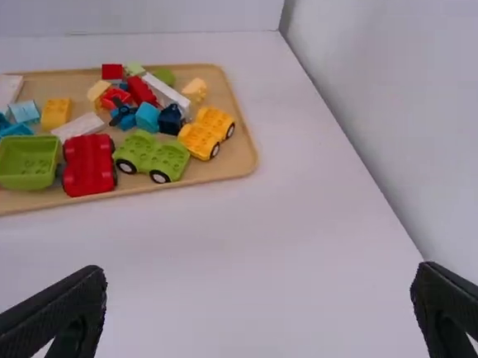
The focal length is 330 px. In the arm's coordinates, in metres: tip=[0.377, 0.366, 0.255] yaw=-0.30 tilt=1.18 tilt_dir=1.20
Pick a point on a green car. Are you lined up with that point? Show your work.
Green car: pixel (141, 153)
Going straight down, the gripper lands: below the image
Error right in the image ≈ -0.122 m
Error up in the image ≈ 0.267 m
Image right, in the arm's axes = (cos(yaw), sin(yaw)) = (cos(-0.30), sin(-0.30)) = (0.955, -0.296)
Image up, in the arm's axes = (-sin(yaw), cos(yaw)) = (0.296, 0.955)
Move = error right × image right + error up × image up = -0.122 × (0.955, -0.296) + 0.267 × (0.296, 0.955) = (-0.037, 0.291) m
Target = tip + move = (0.377, 0.366) + (-0.037, 0.291) = (0.340, 0.657) m
Length of the move = √((-0.037)² + 0.291²) = 0.293 m
Lined up (within 0.02 m)? 0.293 ≥ 0.02, so no
